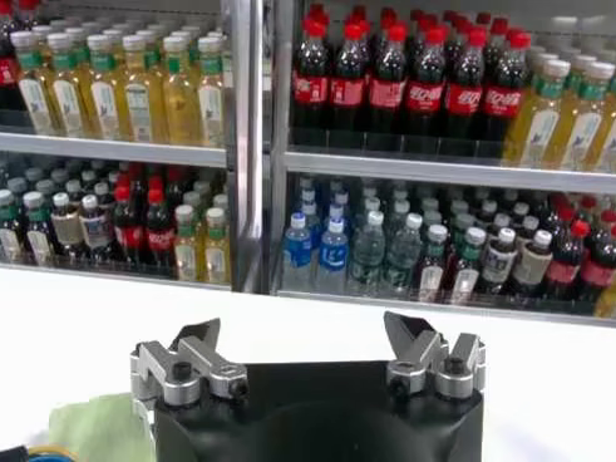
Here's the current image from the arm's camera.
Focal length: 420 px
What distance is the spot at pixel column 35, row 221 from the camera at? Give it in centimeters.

94.4 cm.

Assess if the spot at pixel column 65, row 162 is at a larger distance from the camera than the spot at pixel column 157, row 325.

Yep.

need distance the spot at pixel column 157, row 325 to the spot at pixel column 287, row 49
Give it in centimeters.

60.9 cm.

